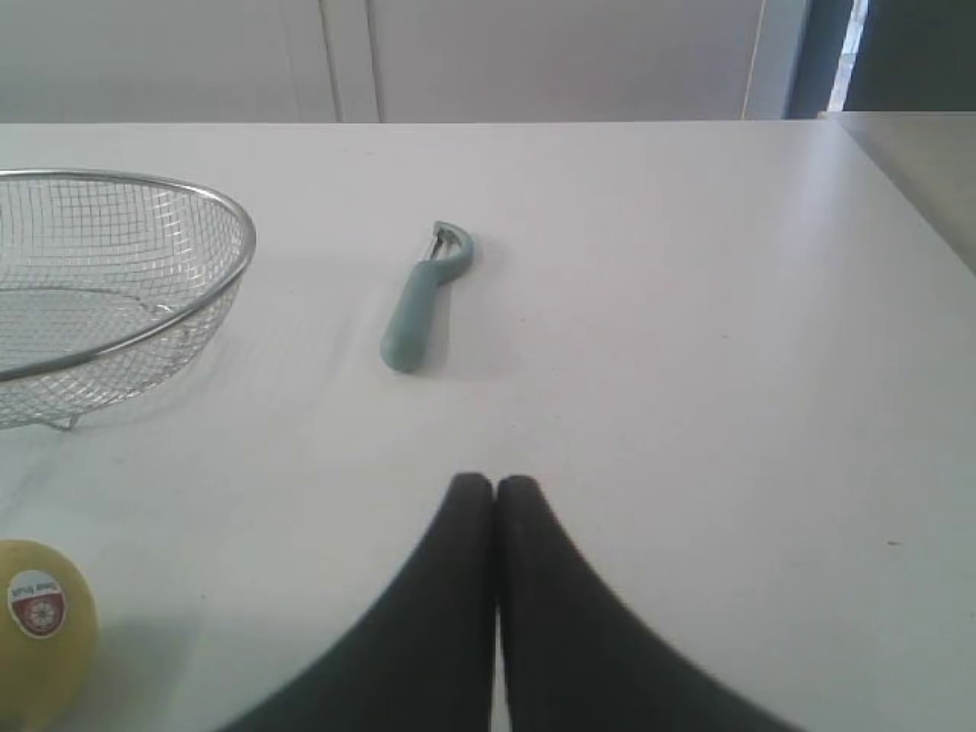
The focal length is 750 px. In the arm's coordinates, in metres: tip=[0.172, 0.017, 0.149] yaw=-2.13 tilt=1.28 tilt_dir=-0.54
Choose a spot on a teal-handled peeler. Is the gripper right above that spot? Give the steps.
Teal-handled peeler: pixel (415, 313)
Where the gripper would land: below the image
Gap right in the image ~ -0.046 m
Gap up in the image ~ 0.278 m
Image right, in the arm's axes = (cos(yaw), sin(yaw)) = (cos(-2.13), sin(-2.13)) = (-0.531, -0.848)
Image up, in the arm's axes = (-sin(yaw), cos(yaw)) = (0.848, -0.531)
Move = gap right * image right + gap up * image up = -0.046 * (-0.531, -0.848) + 0.278 * (0.848, -0.531) = (0.260, -0.109) m
Goal = tip + move = (0.172, 0.017) + (0.260, -0.109) = (0.432, -0.092) m
Length of the move = sqrt(0.260**2 + (-0.109)**2) = 0.282 m
Lined up (within 0.02 m)? 0.282 >= 0.02, so no
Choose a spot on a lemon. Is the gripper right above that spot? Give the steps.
Lemon: pixel (38, 632)
Where the gripper would land: below the image
Gap right in the image ~ -0.144 m
Gap up in the image ~ 0.057 m
Image right, in the arm's axes = (cos(yaw), sin(yaw)) = (cos(-2.13), sin(-2.13)) = (-0.531, -0.848)
Image up, in the arm's axes = (-sin(yaw), cos(yaw)) = (0.848, -0.531)
Move = gap right * image right + gap up * image up = -0.144 * (-0.531, -0.848) + 0.057 * (0.848, -0.531) = (0.125, 0.092) m
Goal = tip + move = (0.172, 0.017) + (0.125, 0.092) = (0.297, 0.109) m
Length of the move = sqrt(0.125**2 + 0.092**2) = 0.155 m
Lined up (within 0.02 m)? 0.155 >= 0.02, so no
